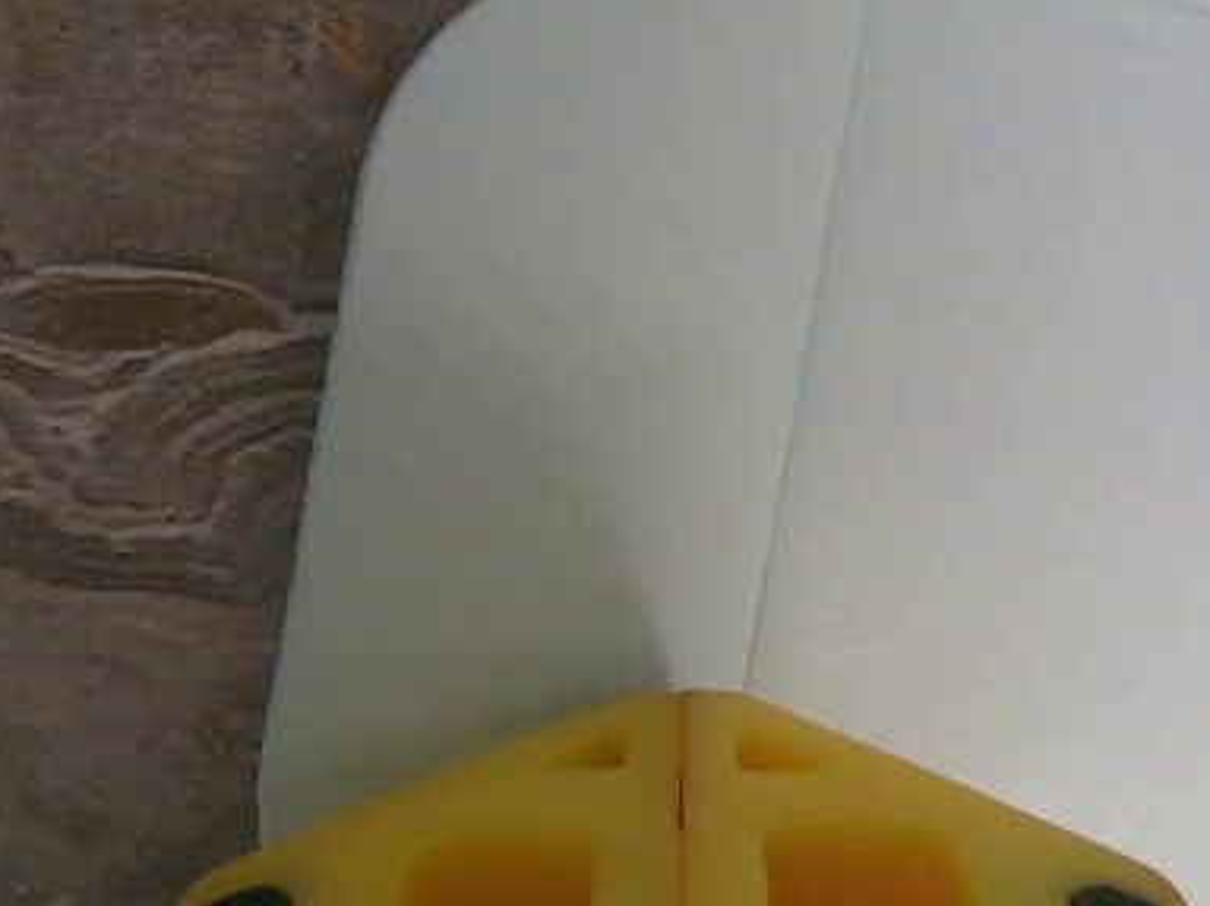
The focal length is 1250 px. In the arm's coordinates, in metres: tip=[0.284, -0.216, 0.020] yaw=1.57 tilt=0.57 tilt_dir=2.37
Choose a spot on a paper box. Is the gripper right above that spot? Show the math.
Paper box: at (1031, 314)
Spot straight below the gripper: (653, 747)
Error right in the picture ≈ 0.034 m
Error up in the picture ≈ 0.033 m
Picture right, in the arm's axes = (cos(yaw), sin(yaw)) = (cos(1.57), sin(1.57)) = (0.001, 1.000)
Picture up, in the arm's axes = (-sin(yaw), cos(yaw)) = (-1.000, 0.001)
Move = error right × picture right + error up × picture up = 0.034 × (0.001, 1.000) + 0.033 × (-1.000, 0.001) = (-0.033, 0.034) m
Target = tip + move = (0.284, -0.216) + (-0.033, 0.034) = (0.251, -0.182) m
Distance to move = √((-0.033)² + 0.034²) = 0.047 m
Lined up (within 0.02 m)? 0.047 ≥ 0.02, so no
